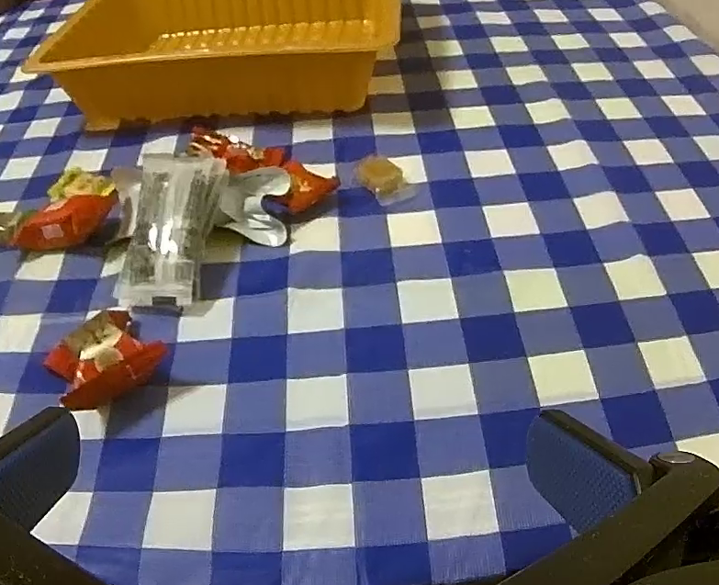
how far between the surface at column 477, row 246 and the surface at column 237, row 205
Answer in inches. About 5.2 in.
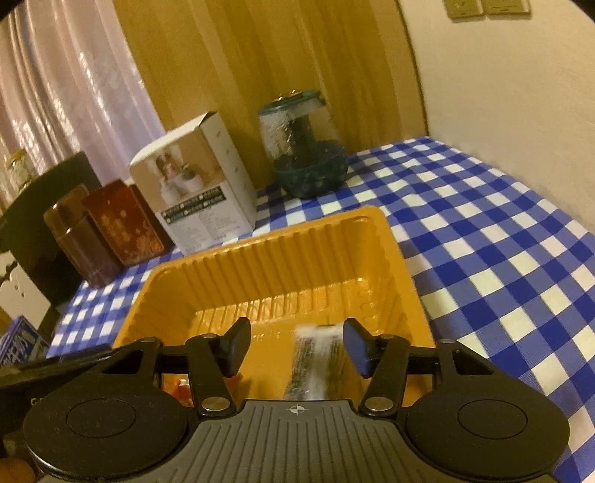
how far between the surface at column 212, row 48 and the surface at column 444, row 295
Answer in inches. About 19.9 in.
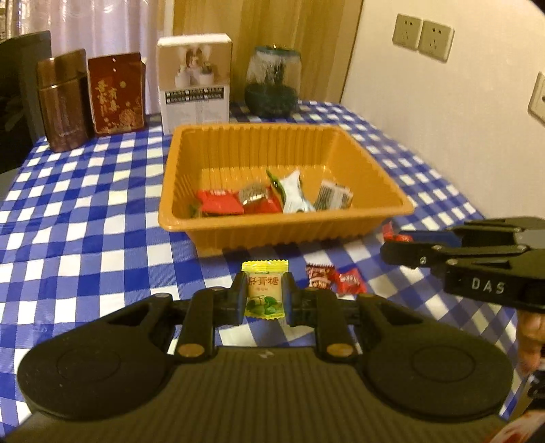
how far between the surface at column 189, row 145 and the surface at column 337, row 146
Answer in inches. About 9.2 in.
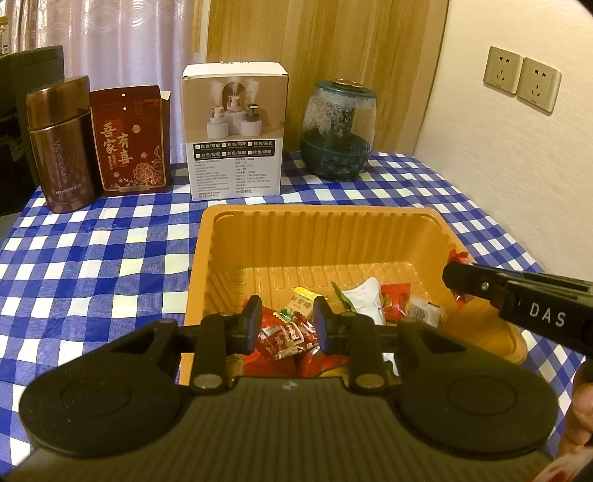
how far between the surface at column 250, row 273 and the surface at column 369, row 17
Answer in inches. About 19.9 in.
